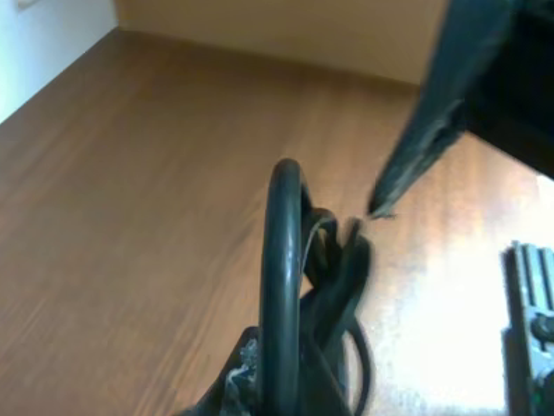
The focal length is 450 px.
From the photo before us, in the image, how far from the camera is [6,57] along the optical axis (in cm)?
67.3

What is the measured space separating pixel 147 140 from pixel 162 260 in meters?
0.227

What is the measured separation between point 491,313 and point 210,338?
314 mm

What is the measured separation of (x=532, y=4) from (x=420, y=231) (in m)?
0.462

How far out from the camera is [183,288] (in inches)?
20.24

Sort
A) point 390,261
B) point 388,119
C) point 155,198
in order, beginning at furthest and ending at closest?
point 388,119 → point 155,198 → point 390,261

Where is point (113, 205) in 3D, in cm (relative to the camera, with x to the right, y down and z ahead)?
(-21.2, -0.3, 59.3)

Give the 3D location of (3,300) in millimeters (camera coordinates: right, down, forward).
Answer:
(-294, 100, 495)

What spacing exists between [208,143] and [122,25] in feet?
1.394

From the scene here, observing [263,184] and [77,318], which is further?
[263,184]

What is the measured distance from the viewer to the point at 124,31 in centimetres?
91.2

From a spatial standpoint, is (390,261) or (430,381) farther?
(390,261)

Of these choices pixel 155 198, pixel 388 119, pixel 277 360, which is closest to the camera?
pixel 277 360

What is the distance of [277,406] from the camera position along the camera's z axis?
0.215 ft

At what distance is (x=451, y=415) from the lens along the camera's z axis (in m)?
0.431

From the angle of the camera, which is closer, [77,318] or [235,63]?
[77,318]

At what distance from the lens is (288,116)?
0.741m

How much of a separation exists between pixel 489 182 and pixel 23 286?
2.043 ft

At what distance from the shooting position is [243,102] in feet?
2.505

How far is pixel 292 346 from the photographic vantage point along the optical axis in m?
0.073

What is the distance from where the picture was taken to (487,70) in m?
0.169

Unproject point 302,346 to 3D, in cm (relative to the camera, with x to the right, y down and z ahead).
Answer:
(0.5, 2.5, 8.4)

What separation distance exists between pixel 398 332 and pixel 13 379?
0.386 metres
